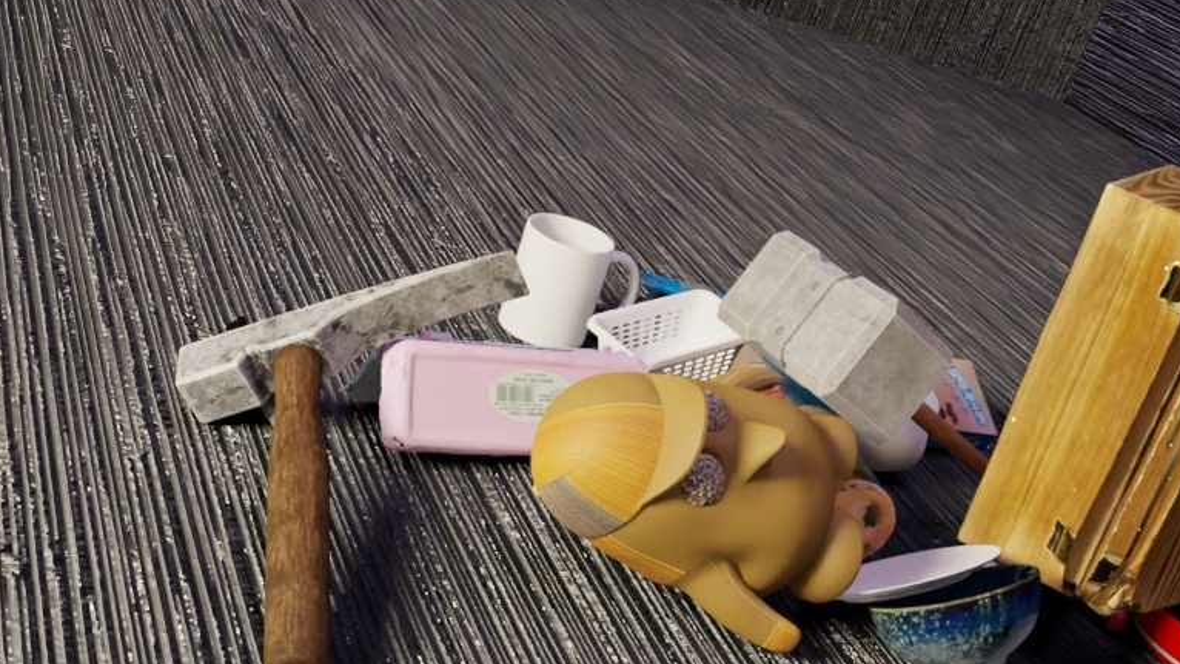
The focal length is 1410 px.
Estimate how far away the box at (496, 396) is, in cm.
99.9
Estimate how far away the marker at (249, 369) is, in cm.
94.2
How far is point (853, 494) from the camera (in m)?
1.048
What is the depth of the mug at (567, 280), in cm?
118.7
